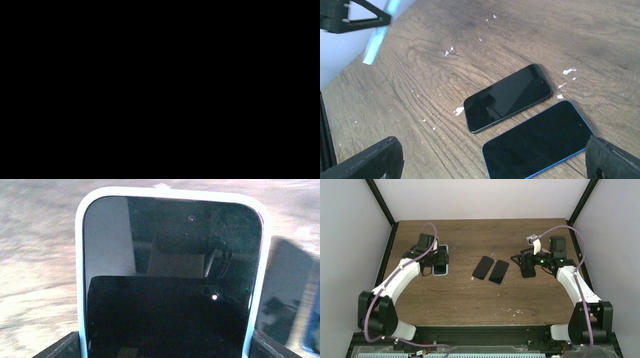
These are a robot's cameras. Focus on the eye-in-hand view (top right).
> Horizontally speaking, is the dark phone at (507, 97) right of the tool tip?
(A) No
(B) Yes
(B)
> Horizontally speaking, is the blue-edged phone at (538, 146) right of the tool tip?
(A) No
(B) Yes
(B)
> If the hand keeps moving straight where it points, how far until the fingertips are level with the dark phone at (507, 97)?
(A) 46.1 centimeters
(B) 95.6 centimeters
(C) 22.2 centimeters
(C)
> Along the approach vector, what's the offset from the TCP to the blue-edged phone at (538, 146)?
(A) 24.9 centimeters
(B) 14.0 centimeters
(B)
